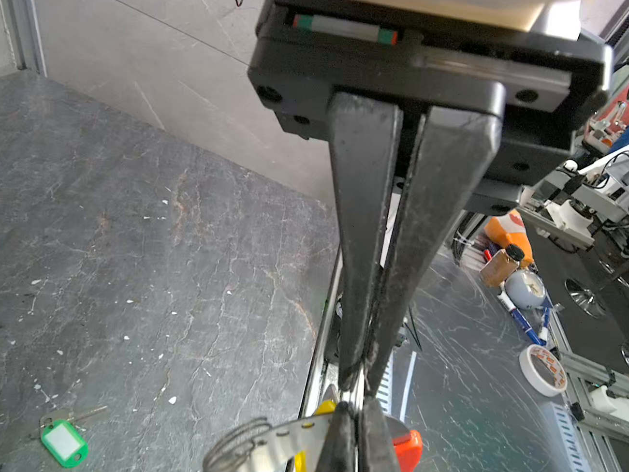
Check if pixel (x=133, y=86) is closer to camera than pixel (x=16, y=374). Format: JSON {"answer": false}
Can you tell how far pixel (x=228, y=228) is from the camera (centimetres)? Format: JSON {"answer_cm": 61.8}
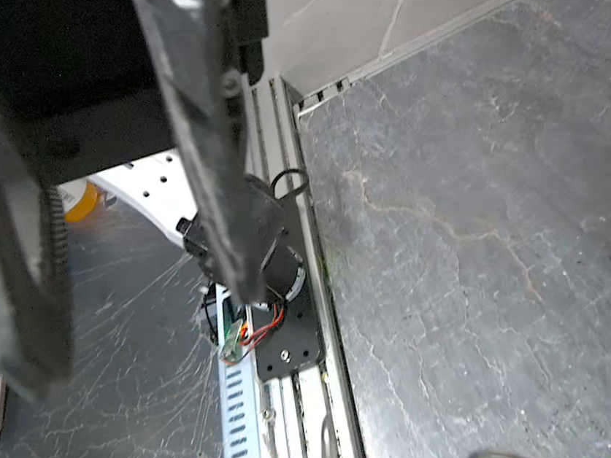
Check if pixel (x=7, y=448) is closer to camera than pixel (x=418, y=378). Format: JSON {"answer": false}
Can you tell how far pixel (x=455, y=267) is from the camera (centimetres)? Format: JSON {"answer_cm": 45.8}
